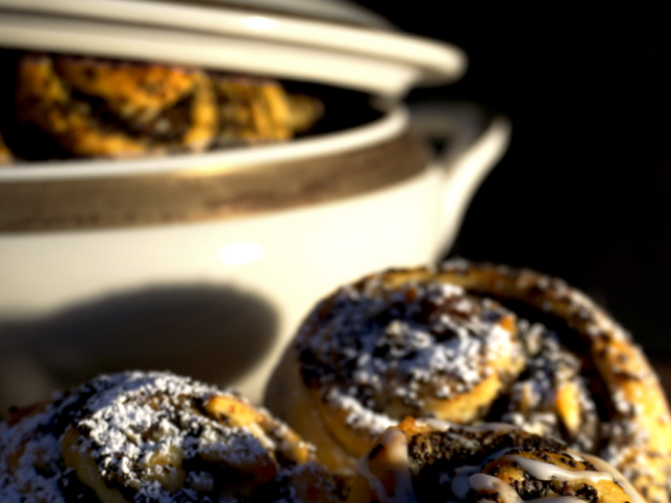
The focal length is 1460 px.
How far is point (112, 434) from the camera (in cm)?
25.5
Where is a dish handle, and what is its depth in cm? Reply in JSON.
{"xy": [460, 157], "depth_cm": 40.9}
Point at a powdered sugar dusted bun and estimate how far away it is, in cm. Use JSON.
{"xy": [482, 373], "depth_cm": 28.6}
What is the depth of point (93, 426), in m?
0.257
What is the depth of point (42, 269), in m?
0.295
